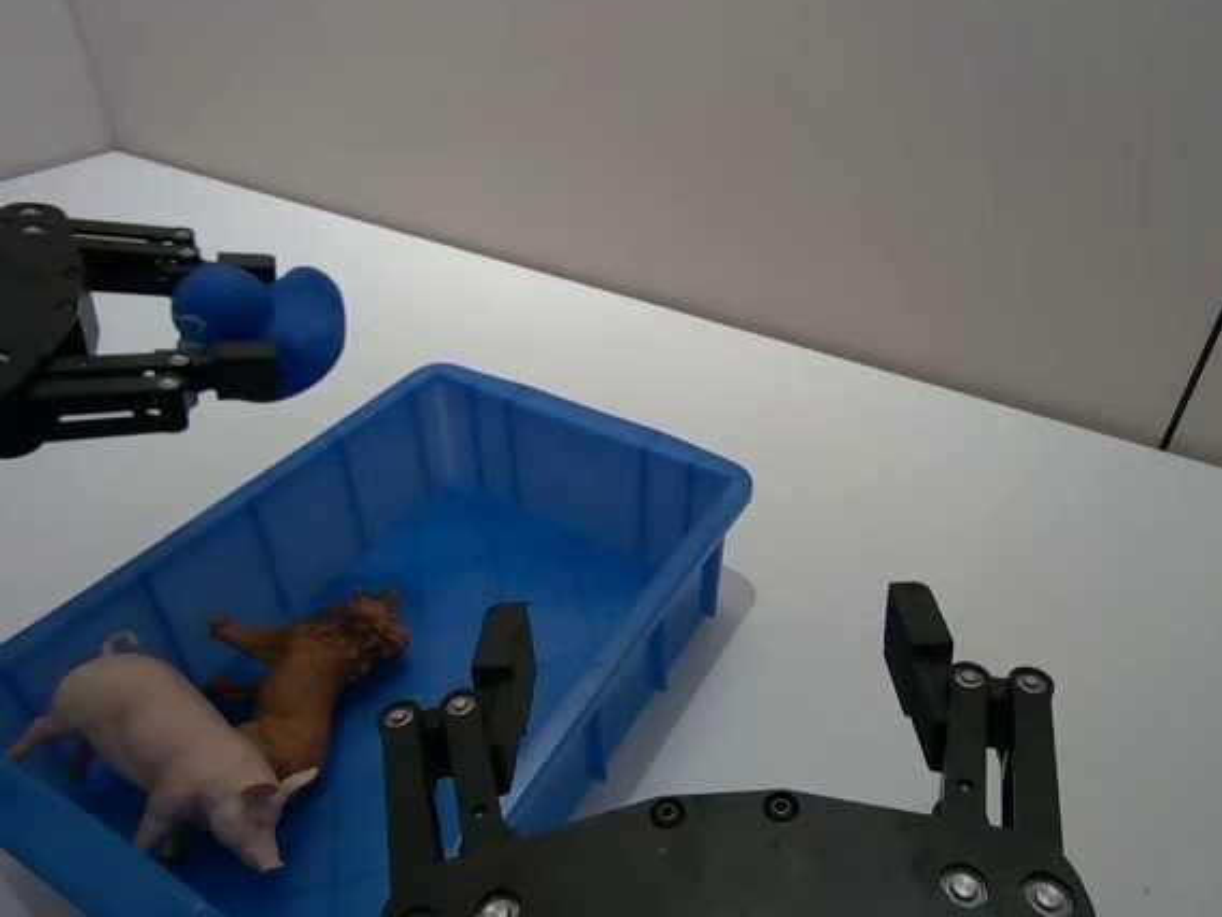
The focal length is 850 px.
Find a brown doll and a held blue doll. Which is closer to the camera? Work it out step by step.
Brown doll: pixel (315, 664), depth ≈ 31.7 cm
Held blue doll: pixel (293, 319), depth ≈ 27.1 cm
Comparison: 27.1 < 31.7
Answer: held blue doll
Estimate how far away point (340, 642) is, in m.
0.33
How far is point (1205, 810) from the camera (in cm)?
31.9
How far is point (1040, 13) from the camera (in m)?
0.43
